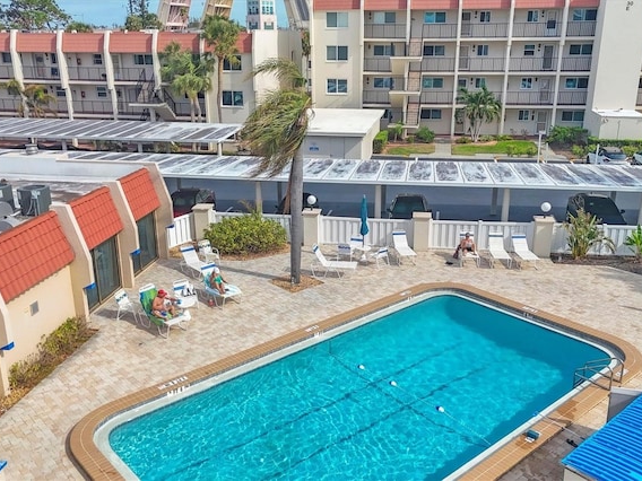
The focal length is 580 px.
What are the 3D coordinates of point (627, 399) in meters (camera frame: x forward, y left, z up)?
(10.59, -5.59, -2.89)

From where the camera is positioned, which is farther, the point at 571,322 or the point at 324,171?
the point at 324,171

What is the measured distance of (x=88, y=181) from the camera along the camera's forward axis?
19890 millimetres

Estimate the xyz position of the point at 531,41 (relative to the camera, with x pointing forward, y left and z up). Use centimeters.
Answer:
(4656, -1686, 1595)

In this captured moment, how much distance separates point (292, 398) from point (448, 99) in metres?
40.0

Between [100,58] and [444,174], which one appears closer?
[444,174]

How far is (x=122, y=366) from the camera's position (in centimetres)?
1402

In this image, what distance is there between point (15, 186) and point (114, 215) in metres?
4.69

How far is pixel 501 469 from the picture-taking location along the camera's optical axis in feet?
34.2

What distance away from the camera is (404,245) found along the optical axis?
20.7 metres

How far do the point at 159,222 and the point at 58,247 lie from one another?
631 cm

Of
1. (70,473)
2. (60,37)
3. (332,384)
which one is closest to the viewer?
(70,473)

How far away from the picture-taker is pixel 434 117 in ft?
164

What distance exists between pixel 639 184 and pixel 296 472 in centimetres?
1736

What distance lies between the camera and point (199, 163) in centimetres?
2540

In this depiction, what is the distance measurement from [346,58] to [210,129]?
61.8 feet

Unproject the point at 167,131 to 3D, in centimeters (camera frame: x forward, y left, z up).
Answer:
(3346, 875, 623)

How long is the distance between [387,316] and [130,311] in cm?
731

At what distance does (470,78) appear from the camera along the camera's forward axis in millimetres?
48693

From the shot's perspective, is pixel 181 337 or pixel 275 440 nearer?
pixel 275 440

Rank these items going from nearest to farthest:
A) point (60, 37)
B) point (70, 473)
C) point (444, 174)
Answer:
point (70, 473) < point (444, 174) < point (60, 37)

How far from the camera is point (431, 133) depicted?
4738 cm

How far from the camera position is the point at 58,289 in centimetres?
1469
